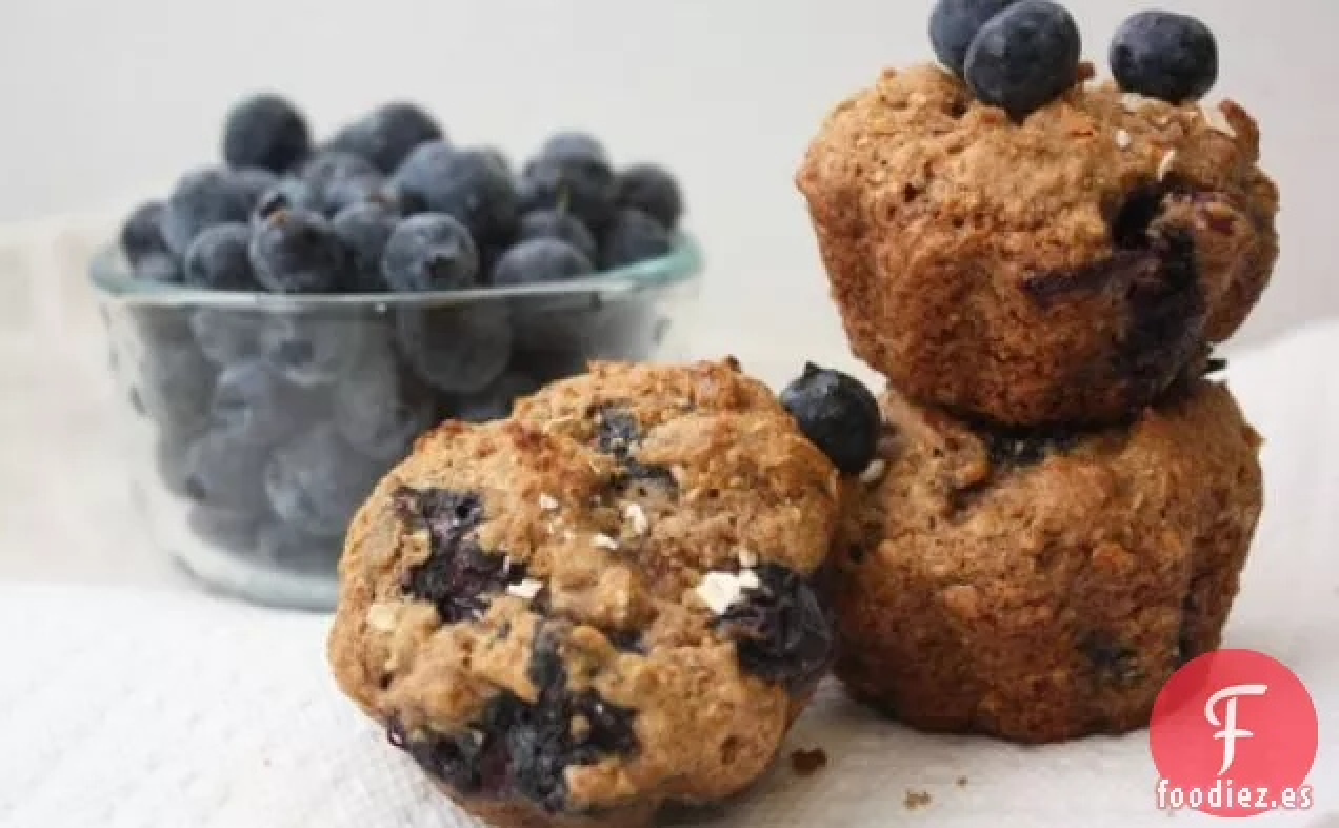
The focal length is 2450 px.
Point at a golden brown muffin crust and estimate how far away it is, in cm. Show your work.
Position in the image: (1038, 243)
Endpoints: (815, 226), (1274, 255)
Apparent size = sqrt((1274 - 815)^2 + (255 - 226)^2) = 460 px
Real size: about 6.1 cm
Distance = focal length * real size / apparent size = 2450 * 6.1 / 460 = 32.5 cm
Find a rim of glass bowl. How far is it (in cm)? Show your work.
Position in the image: (594, 283)
Endpoints: (102, 291), (700, 270)
Apparent size = sqrt((700 - 102)^2 + (291 - 270)^2) = 598 px
Real size: about 10.7 cm
Distance = focal length * real size / apparent size = 2450 * 10.7 / 598 = 43.8 cm
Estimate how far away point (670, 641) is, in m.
0.303
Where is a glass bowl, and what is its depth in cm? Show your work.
Position in the image: (335, 397)
Endpoints: (129, 464), (693, 287)
Apparent size = sqrt((693 - 129)^2 + (464 - 287)^2) = 591 px
Real size: about 10.2 cm
Distance = focal length * real size / apparent size = 2450 * 10.2 / 591 = 42.3 cm
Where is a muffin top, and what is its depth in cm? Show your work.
Position in the image: (596, 593)
Endpoints: (344, 690), (836, 491)
Apparent size = sqrt((836 - 344)^2 + (690 - 491)^2) = 531 px
Real size: about 6.7 cm
Distance = focal length * real size / apparent size = 2450 * 6.7 / 531 = 30.9 cm
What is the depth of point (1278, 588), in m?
0.381
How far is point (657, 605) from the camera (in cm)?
30.7
